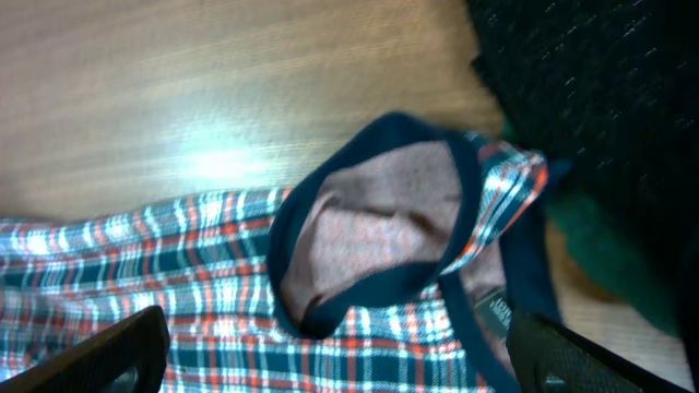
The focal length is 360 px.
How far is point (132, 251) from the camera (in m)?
0.320
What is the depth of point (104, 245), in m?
0.328
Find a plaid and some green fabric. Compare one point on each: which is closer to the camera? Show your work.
Plaid: pixel (173, 254), depth ≈ 30.7 cm
Green fabric: pixel (607, 255), depth ≈ 20.3 cm
Compare the depths: 20.3 < 30.7
Closer: green fabric
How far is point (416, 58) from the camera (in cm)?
24.3
